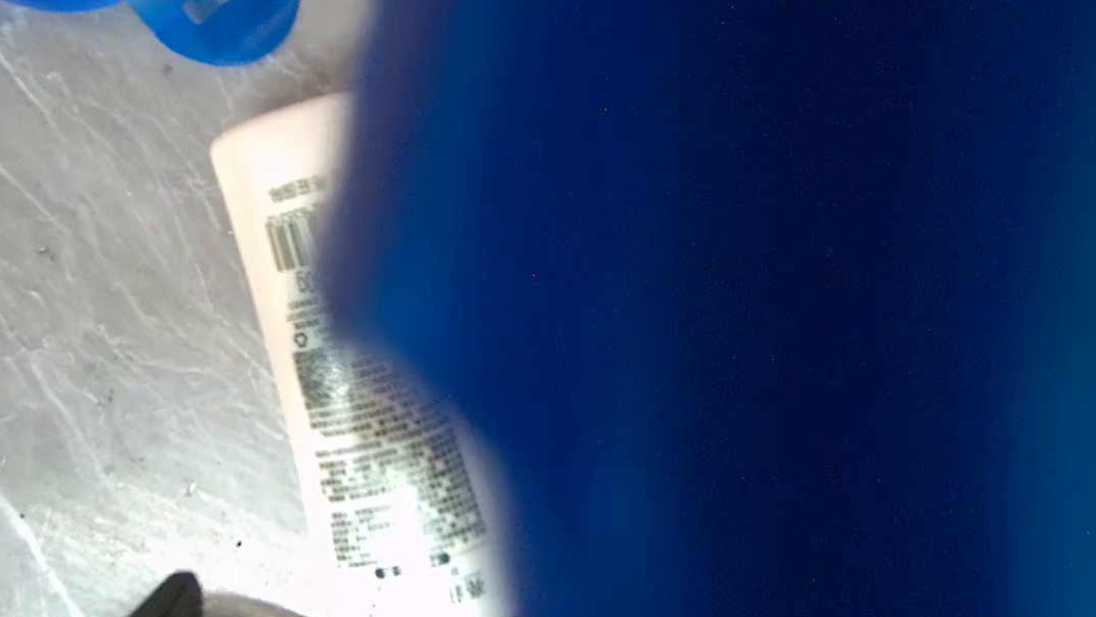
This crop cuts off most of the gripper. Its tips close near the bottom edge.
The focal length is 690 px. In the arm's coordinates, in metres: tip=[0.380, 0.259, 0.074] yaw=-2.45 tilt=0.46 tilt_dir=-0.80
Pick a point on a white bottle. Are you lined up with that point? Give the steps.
White bottle: at (390, 484)
Going straight down, the gripper lands at: (471, 499)
Error right in the picture ≈ -0.014 m
Error up in the picture ≈ 0.003 m
Picture right, in the arm's axes = (cos(yaw), sin(yaw)) = (cos(-2.45), sin(-2.45)) = (-0.770, -0.638)
Picture up, in the arm's axes = (-sin(yaw), cos(yaw)) = (0.638, -0.770)
Move = error right * picture right + error up * picture up = -0.014 * (-0.770, -0.638) + 0.003 * (0.638, -0.770) = (0.013, 0.007) m
Target = tip + move = (0.380, 0.259) + (0.013, 0.007) = (0.393, 0.266) m
Length of the move = sqrt(0.013^2 + 0.007^2) = 0.015 m
Lined up (within 0.02 m)? 0.015 < 0.02, so yes
